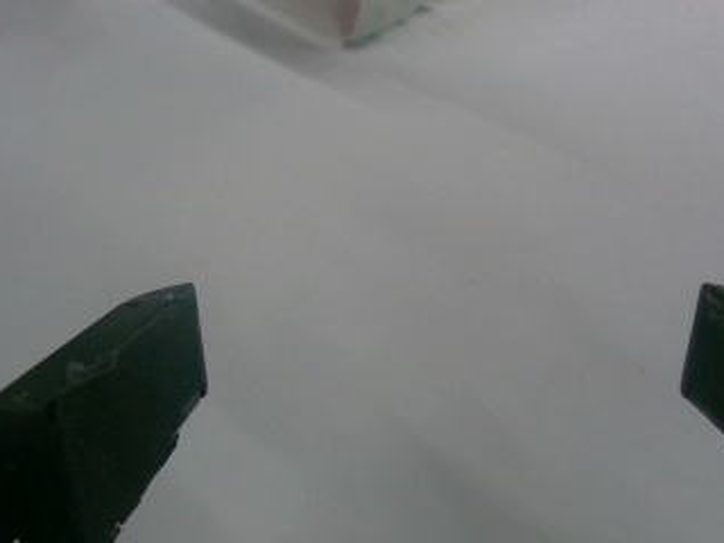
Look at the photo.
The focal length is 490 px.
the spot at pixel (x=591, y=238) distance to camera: 0.208m
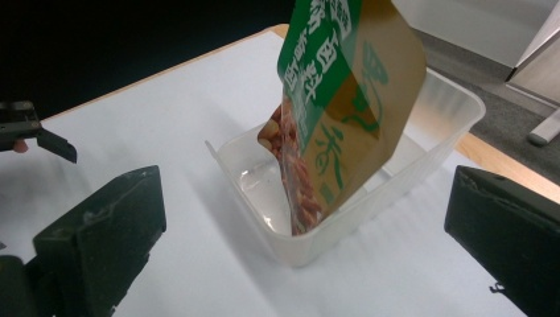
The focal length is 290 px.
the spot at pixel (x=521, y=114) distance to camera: 1.273m
